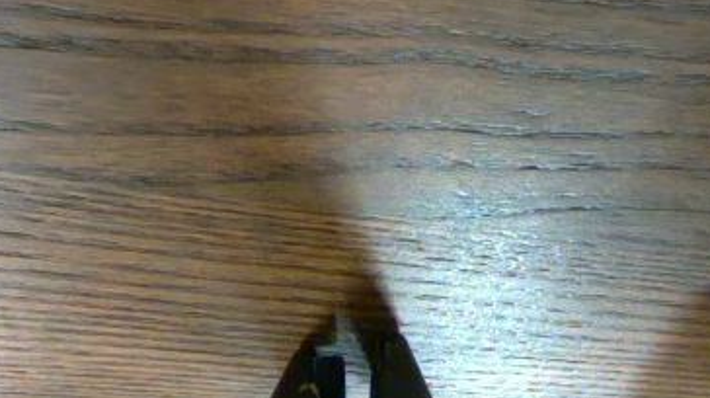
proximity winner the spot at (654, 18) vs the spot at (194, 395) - The spot at (654, 18).
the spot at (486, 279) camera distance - 9.4 cm.
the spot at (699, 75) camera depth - 7.9 cm.
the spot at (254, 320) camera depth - 9.2 cm.
